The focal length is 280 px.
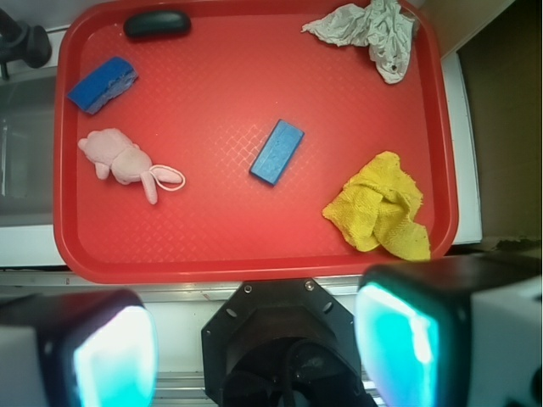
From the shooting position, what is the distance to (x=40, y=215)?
30.0 cm

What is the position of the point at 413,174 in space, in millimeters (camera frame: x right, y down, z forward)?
(165, -35, 291)

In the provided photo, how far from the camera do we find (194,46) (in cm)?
29.6

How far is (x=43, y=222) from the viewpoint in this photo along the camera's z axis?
299 millimetres

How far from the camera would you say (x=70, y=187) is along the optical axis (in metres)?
0.29

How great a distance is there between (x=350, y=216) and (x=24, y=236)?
35.8 centimetres

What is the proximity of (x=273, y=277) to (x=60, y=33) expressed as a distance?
1.216ft

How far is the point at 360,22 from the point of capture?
0.29m

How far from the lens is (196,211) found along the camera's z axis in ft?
0.94

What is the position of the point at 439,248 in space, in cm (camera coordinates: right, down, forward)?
(18.2, 4.2, 27.3)

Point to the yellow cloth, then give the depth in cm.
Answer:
(378, 207), 26.7 cm

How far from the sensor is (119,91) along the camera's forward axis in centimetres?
29.1

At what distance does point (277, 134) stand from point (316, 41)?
119 millimetres

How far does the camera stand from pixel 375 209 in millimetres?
264

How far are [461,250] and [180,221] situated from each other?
0.30 m
